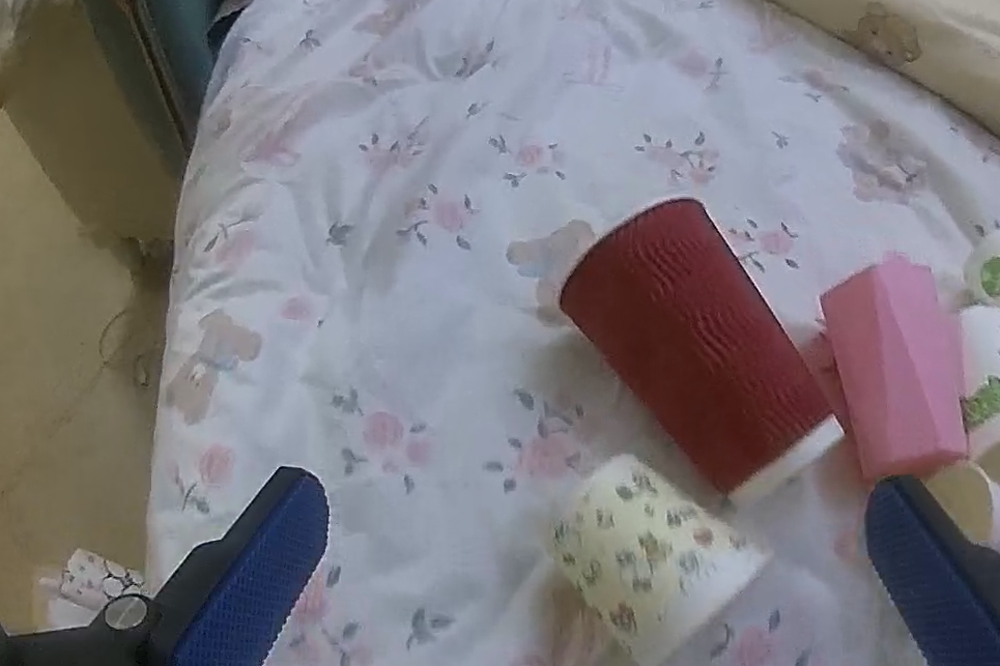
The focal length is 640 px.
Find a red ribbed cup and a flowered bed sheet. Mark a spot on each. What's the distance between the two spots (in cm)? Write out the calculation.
Red ribbed cup: at (662, 295), depth ≈ 26.6 cm
Flowered bed sheet: at (461, 89), depth ≈ 42.9 cm
Offset across the image ≈ 19.0 cm
Depth offset = 42.9 - 26.6 = 16.3 cm
Distance = √(offset across the image² + depth offset²) = √(19.0² + 16.3²) = 25.0 cm
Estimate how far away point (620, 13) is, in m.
0.498
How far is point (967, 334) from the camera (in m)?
0.290
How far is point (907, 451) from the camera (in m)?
0.256
